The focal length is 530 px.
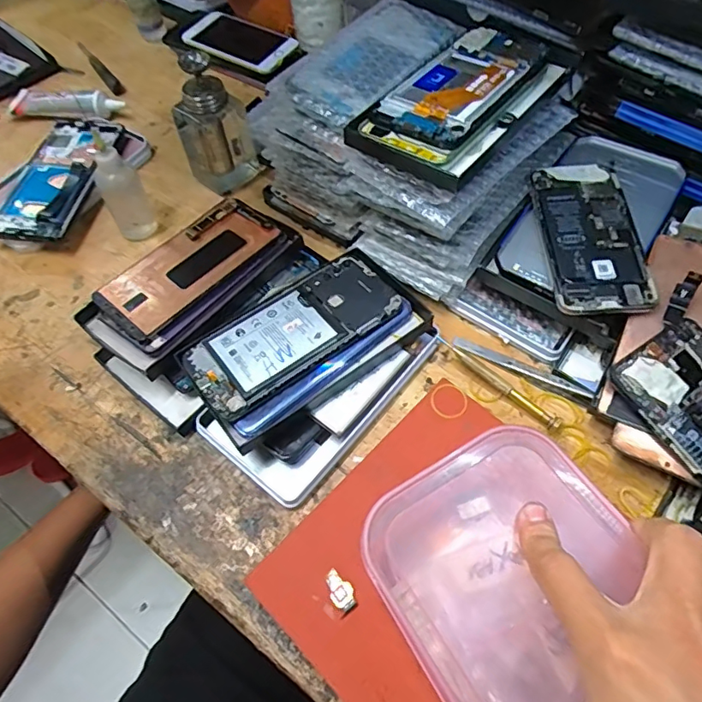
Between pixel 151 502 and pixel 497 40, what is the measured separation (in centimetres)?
44.0

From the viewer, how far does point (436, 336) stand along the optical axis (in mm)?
416

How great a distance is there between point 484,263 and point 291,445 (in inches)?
8.13

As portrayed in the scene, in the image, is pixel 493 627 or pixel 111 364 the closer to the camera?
pixel 493 627

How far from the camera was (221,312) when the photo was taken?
0.41 metres

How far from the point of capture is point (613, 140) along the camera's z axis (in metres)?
0.47

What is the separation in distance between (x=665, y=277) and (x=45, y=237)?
50.5cm

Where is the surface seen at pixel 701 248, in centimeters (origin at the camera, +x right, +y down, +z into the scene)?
(26.0, -7.6, 39.3)

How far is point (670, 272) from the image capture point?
1.270 ft

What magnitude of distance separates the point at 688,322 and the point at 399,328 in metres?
0.20

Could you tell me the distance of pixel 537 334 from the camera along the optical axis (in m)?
0.41

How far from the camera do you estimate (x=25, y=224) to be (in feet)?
1.55

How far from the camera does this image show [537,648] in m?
0.29

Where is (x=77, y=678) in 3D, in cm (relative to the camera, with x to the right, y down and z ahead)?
(-46.6, 55.8, 90.2)

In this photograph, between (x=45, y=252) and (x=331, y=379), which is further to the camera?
(x=45, y=252)

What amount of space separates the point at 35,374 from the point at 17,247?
139 millimetres

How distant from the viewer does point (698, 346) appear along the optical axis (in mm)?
353

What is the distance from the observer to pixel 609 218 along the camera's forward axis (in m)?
0.41

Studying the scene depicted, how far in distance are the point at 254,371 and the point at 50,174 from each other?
313 millimetres

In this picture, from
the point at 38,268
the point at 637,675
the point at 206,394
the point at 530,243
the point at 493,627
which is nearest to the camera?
the point at 637,675

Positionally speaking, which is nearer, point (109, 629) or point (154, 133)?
point (154, 133)

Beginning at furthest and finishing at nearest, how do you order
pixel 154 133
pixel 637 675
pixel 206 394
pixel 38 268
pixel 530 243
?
pixel 154 133
pixel 38 268
pixel 530 243
pixel 206 394
pixel 637 675

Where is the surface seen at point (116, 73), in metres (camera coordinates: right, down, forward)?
(-0.263, -0.311, 0.593)
